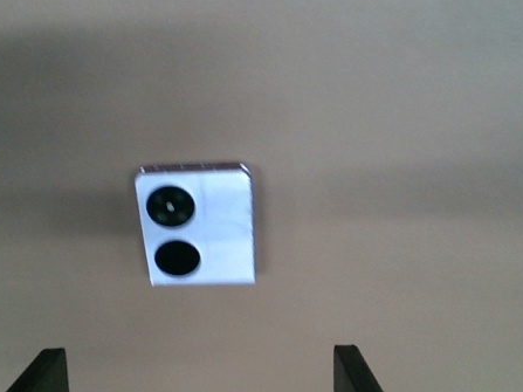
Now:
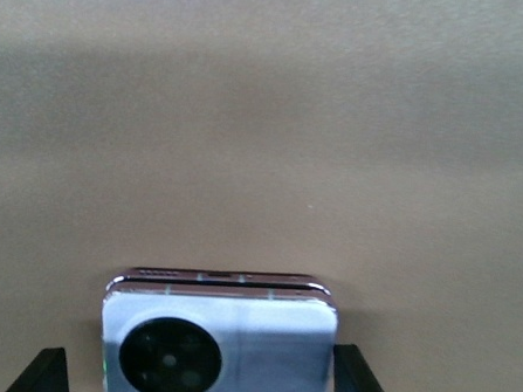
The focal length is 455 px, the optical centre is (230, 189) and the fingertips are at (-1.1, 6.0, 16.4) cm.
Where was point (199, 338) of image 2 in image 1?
[182, 194]
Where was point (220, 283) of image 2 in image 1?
[192, 169]
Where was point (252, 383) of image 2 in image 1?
[212, 216]
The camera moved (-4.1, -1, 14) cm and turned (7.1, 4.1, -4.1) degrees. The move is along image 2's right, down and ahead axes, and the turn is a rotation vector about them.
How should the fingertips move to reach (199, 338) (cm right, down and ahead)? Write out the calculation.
In image 1: (182, 194)
Lens distortion: small
Without the rotation = (182, 194) rotated by (-7.1, -4.1, 4.1) degrees = (146, 246)
Shift in y = 246 − 338 = -92 px
Pixels from centre = 246 − 189 = 57 px
Depth = (focal length × move down − pixels from centre × move ahead) ÷ shift = (455 × (-1) − 57 × 14) ÷ (-92) = (-455 − 798) ÷ (-92) = -1253 ÷ (-92) = 13.6 cm
Right of the camera = (x − centre x) × depth ÷ focal length = (199 − 230) × 13.6 ÷ 455 = -0.9 cm
Down from the camera = (y − centre y) × depth ÷ focal length = (338 − 189) × 13.6 ÷ 455 = 4.5 cm
From the fingertips = (right, down, depth) − fingertips = (-0.9, 4.5, 13.6) − (-1.1, 6.0, 16.4) = (0.2, -1.5, -2.8) cm
Would closing now pinch that exact spot? no
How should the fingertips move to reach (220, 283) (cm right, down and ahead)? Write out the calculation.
In image 1: (192, 169)
Lens distortion: small
Without the rotation = (192, 169) rotated by (-7.1, -4.1, 4.1) degrees = (158, 222)
Shift in x = 158 − 220 = -62 px
Pixels from centre = 158 − 230 = -72 px
Depth = (focal length × move right − pixels from centre × move ahead) ÷ shift = (455 × (-4.1) − (-72) × 14) ÷ (-62) = (-1865.5 − (-1008)) ÷ (-62) = -857.5 ÷ (-62) = 13.8 cm
Right of the camera = (x − centre x) × depth ÷ focal length = (220 − 230) × 13.8 ÷ 455 = -0.3 cm
Down from the camera = (y − centre y) × depth ÷ focal length = (283 − 189) × 13.8 ÷ 455 = 2.9 cm
From the fingertips = (right, down, depth) − fingertips = (-0.3, 2.9, 13.8) − (-1.1, 6.0, 16.4) = (0.8, -3.1, -2.6) cm
Would closing now pinch that exact spot? no
